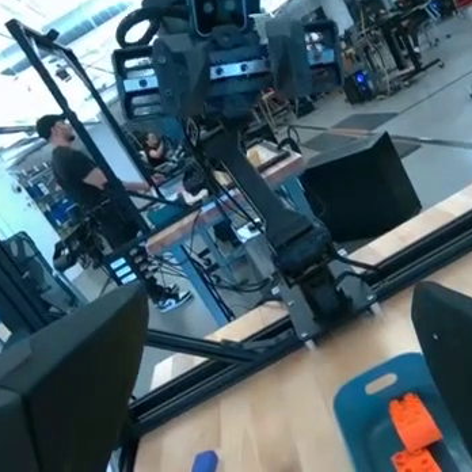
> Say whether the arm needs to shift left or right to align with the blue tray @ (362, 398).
right
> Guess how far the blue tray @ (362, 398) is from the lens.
17.0 inches
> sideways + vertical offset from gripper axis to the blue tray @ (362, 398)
4.2 inches to the right and 10.2 inches down
